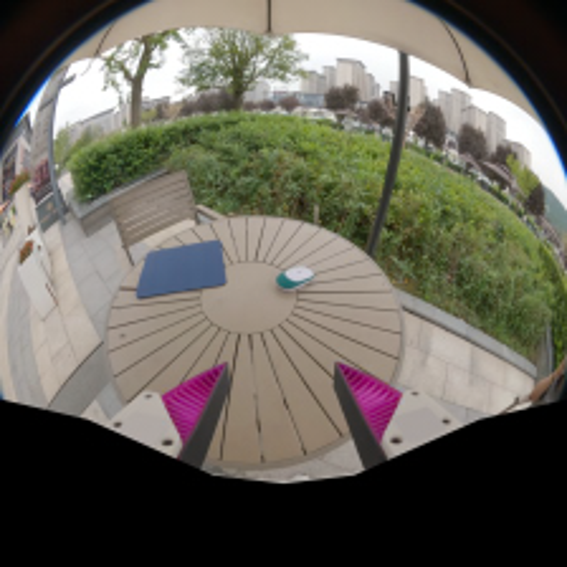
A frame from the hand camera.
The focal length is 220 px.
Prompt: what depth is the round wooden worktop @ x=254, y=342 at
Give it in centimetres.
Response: The round wooden worktop @ x=254, y=342 is at a depth of 43.8 centimetres.

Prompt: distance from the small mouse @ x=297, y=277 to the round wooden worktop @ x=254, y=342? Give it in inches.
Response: The distance of the small mouse @ x=297, y=277 from the round wooden worktop @ x=254, y=342 is about 7.7 inches.

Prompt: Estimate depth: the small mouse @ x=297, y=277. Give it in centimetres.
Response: The small mouse @ x=297, y=277 has a depth from the camera of 54.2 centimetres.

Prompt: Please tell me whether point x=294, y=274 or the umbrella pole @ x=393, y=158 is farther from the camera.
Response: Measured from the camera, the farther of point x=294, y=274 and the umbrella pole @ x=393, y=158 is the umbrella pole @ x=393, y=158.

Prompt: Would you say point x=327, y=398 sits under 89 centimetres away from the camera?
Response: Yes.

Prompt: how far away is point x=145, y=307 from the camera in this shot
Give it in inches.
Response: The z-distance from the camera to point x=145, y=307 is 18.5 inches.

